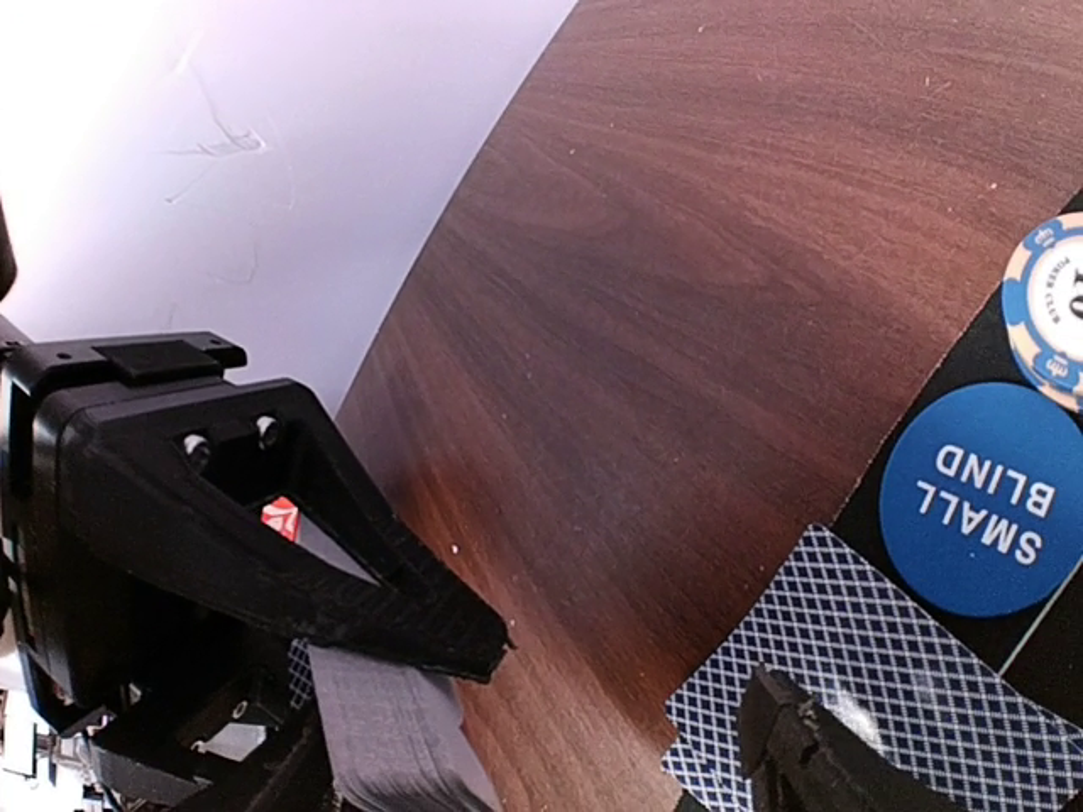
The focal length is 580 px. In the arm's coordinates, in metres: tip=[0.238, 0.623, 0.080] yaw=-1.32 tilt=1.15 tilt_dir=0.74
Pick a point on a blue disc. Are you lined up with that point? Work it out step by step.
Blue disc: at (984, 482)
Spot straight below the gripper: (559, 708)
Error right in the image ≈ 0.072 m
Error up in the image ≈ 0.032 m
Image right, in the arm's axes = (cos(yaw), sin(yaw)) = (cos(-1.32), sin(-1.32)) = (0.248, -0.969)
Image up, in the arm's axes = (-sin(yaw), cos(yaw)) = (0.969, 0.248)
Move = error right × image right + error up × image up = 0.072 × (0.248, -0.969) + 0.032 × (0.969, 0.248) = (0.049, -0.062) m
Target = tip + move = (0.238, 0.623) + (0.049, -0.062) = (0.287, 0.561) m
Length of the move = √(0.049² + (-0.062)²) = 0.079 m
Lined up (within 0.02 m)? 0.079 ≥ 0.02, so no
